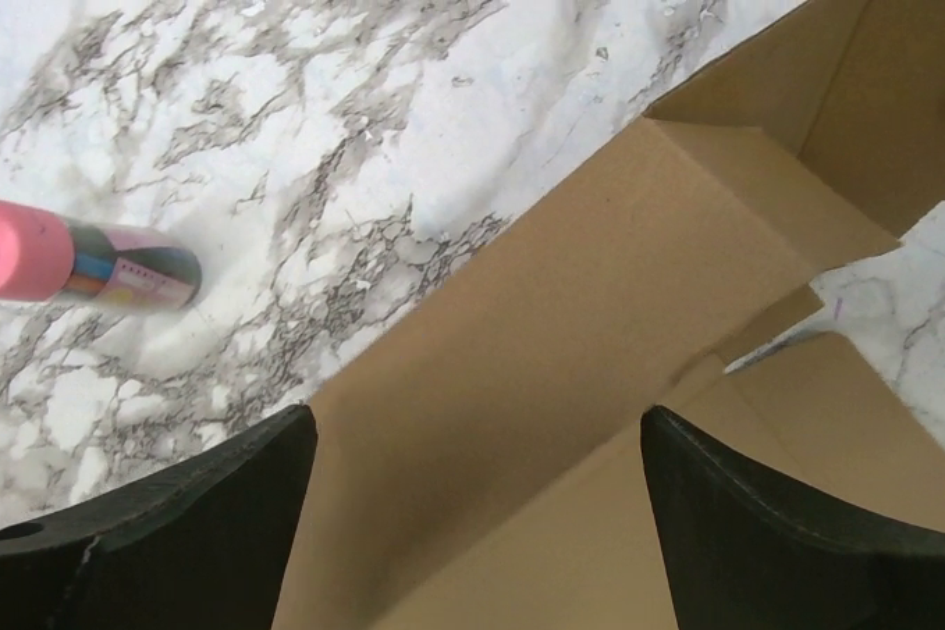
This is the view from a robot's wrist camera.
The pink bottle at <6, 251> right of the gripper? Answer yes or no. no
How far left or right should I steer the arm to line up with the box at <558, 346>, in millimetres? Estimate: 20 mm right.
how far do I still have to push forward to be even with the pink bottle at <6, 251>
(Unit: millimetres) 104 mm.
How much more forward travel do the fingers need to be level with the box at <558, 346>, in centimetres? 1.0 cm more.
